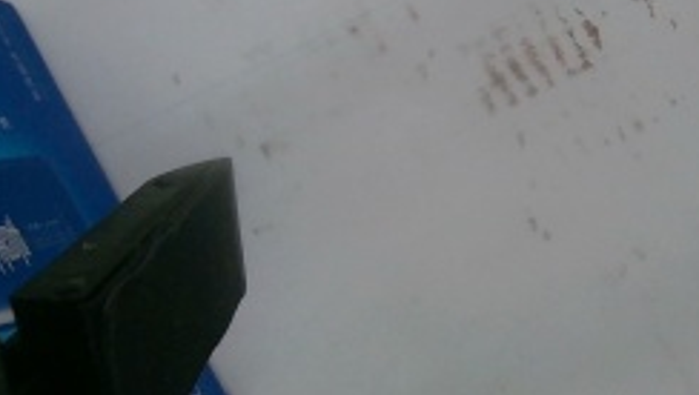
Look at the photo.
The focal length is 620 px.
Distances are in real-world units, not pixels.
point-to-point distance point column 4, row 173–point column 247, row 301: 13 cm.
depth of point column 534, row 216: 32 cm.
estimated depth of point column 625, row 230: 32 cm.
depth diff point column 247, row 301 - point column 4, row 173: 8 cm.
depth to point column 233, row 347: 34 cm.
distance from camera to point column 628, row 113: 31 cm.
estimated depth of point column 267, row 178: 33 cm.
